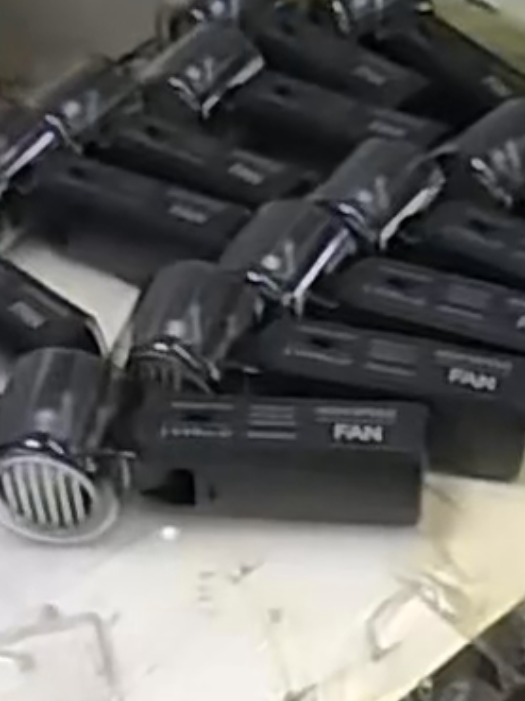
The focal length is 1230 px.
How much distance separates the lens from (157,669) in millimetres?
421

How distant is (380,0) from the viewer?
2.339 feet

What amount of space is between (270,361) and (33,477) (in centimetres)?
10.4

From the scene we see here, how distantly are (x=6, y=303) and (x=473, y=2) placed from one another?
0.393 metres

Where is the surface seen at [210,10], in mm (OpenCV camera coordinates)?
(-29, -182, 706)

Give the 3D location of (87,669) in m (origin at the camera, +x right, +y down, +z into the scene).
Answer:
(-0.061, 0.112, 0.421)

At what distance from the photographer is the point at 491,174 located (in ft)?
1.861

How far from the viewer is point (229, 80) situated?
2.162 feet

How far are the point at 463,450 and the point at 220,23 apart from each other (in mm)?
323

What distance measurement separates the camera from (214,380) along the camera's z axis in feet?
1.572

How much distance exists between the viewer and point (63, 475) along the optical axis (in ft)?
1.466

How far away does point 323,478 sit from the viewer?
445 millimetres

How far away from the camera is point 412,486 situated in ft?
1.461

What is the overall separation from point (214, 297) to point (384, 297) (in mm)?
69

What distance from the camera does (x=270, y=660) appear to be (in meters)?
0.423

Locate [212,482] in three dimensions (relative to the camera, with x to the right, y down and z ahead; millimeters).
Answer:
(-18, 49, 452)

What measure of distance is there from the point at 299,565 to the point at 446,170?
207 millimetres
